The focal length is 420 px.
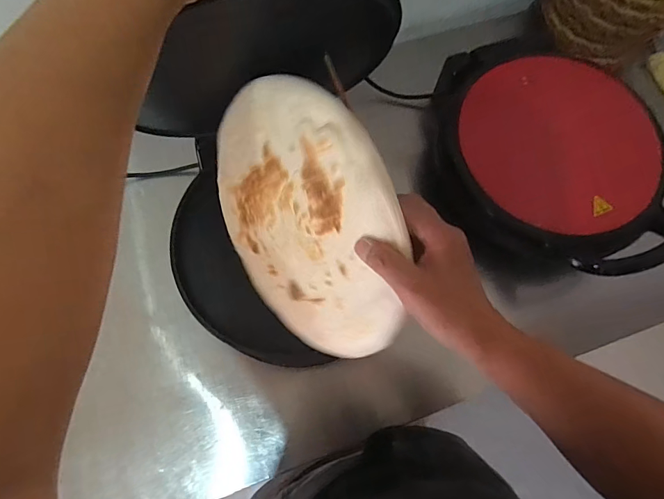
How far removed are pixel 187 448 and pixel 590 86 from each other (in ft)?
2.379

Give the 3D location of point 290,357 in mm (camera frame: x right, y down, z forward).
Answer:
(-53, 136, 525)

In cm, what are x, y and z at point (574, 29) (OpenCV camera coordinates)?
(41.0, -37.3, 72.2)

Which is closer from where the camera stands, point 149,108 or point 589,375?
point 589,375

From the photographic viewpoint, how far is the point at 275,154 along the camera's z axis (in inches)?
16.06

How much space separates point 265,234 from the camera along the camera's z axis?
0.487 meters

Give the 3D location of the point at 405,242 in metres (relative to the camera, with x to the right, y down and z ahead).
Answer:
(0.058, -0.005, 0.333)

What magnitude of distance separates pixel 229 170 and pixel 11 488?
1.314ft

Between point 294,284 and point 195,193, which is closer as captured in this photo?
point 294,284

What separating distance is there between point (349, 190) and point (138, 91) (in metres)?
0.188

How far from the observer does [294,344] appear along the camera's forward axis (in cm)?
52.1

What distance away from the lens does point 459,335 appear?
30.8 cm

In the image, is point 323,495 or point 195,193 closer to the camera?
point 323,495

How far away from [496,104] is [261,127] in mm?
458

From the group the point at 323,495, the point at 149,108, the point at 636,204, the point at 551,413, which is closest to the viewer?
the point at 551,413

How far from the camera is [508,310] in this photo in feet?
2.394

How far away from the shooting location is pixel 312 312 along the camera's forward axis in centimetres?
47.4

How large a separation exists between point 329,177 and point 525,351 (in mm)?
201

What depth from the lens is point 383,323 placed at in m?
0.381

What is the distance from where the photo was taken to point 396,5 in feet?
1.305

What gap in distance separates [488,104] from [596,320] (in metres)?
0.398

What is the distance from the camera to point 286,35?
380 mm

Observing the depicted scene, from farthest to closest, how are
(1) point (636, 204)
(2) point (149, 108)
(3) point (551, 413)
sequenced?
(1) point (636, 204)
(2) point (149, 108)
(3) point (551, 413)
